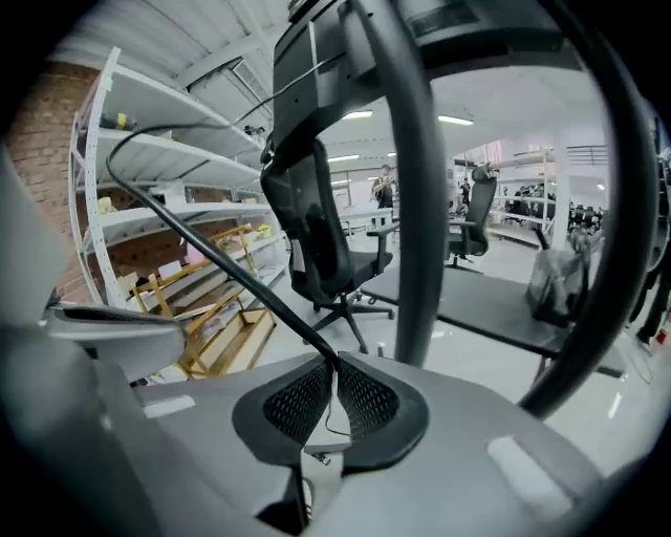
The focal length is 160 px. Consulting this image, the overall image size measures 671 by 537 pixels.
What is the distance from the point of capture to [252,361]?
82.7 centimetres

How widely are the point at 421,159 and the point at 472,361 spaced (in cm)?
102.7

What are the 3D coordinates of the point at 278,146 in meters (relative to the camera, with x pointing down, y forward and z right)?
(-0.396, 0.402, -0.180)

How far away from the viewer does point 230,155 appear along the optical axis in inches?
63.94

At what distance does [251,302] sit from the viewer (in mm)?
1342

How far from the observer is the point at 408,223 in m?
0.146

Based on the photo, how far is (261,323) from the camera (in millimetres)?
1001

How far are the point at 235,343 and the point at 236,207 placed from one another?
44.72 inches

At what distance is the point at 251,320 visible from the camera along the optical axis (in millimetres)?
1155

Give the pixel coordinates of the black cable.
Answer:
(231, 266)

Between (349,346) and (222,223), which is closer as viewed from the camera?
(349,346)

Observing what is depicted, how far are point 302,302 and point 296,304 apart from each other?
0.208 feet

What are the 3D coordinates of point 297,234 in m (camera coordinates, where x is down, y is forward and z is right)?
(-0.172, 0.683, -0.172)

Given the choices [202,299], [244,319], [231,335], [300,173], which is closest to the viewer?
[300,173]

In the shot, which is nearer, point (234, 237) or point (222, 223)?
point (234, 237)

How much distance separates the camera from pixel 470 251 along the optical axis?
110.3 cm

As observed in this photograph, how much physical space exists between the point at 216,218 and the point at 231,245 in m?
0.774

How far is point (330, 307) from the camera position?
1.149m
